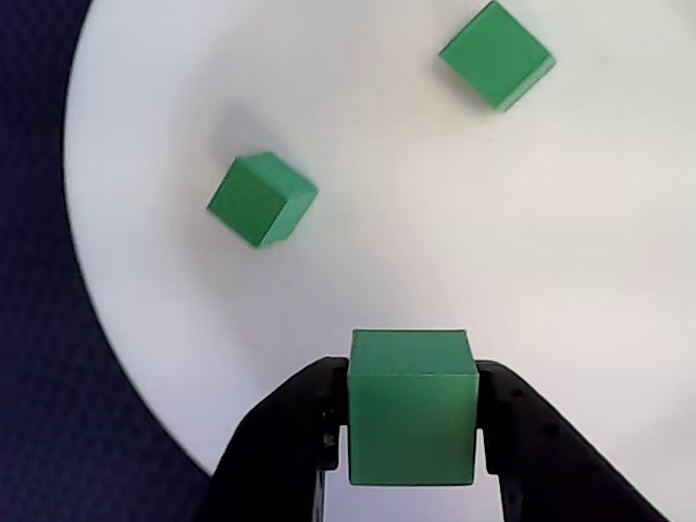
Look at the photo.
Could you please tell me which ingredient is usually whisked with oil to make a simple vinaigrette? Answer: Vinegar
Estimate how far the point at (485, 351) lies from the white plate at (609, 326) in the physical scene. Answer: 1.6 inches
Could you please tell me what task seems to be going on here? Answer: The gripper seems to be picking up or placing green cubes on a round white surface.
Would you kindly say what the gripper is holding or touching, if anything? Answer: The gripper is holding a green cube between its two black fingers.
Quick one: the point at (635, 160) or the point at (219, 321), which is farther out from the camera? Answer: The point at (219, 321)
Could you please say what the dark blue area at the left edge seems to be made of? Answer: Woven fabric, by the look of it
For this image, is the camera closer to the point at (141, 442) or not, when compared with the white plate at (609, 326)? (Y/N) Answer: N
